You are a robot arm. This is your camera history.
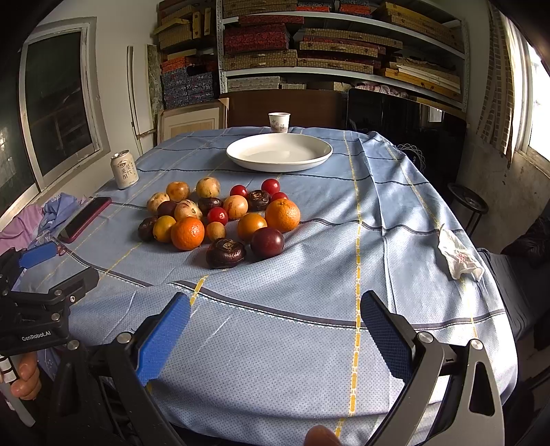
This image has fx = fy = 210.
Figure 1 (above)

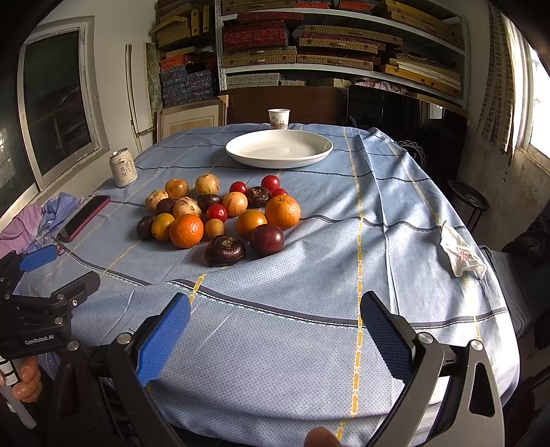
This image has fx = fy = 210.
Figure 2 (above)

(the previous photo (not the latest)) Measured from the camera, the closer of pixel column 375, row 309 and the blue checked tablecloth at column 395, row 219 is pixel column 375, row 309.
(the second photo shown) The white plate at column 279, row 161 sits 15.3 inches from the camera.
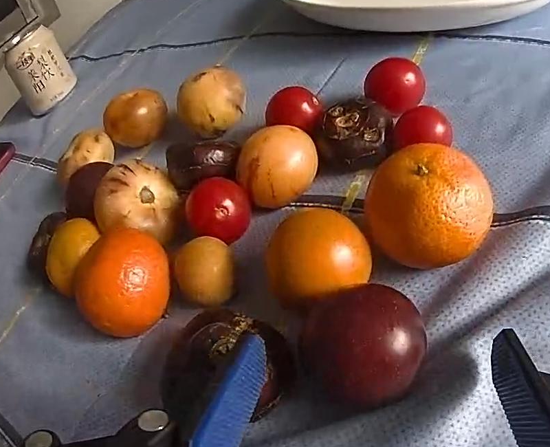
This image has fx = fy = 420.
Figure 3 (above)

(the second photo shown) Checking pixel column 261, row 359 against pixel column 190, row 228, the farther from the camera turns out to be pixel column 190, row 228.
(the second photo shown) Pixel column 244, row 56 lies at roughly 43.0 inches from the camera.
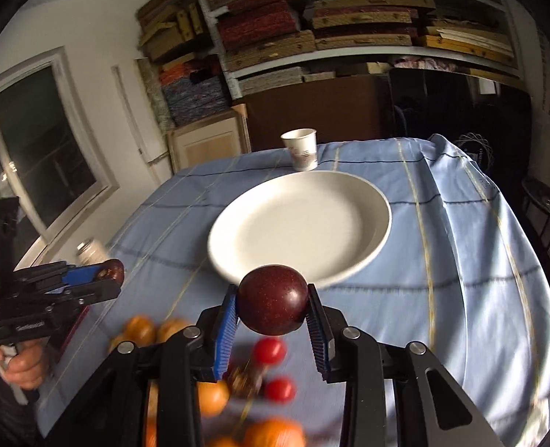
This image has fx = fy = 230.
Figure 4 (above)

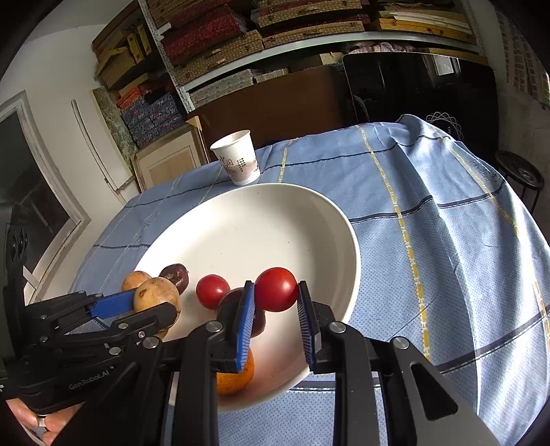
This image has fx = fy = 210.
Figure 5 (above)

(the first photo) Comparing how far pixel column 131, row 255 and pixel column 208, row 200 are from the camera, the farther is pixel column 208, row 200.
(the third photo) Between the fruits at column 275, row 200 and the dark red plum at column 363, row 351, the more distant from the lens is the fruits.
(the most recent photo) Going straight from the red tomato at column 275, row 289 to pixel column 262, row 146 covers 45.9 inches.
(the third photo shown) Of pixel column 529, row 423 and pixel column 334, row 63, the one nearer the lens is pixel column 529, row 423.
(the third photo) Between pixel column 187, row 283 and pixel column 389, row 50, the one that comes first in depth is pixel column 187, row 283.
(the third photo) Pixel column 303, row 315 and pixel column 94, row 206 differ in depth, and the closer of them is pixel column 303, row 315.
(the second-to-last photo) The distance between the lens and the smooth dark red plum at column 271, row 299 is 4.1 inches.
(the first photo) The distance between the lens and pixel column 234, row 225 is 12.0 inches.
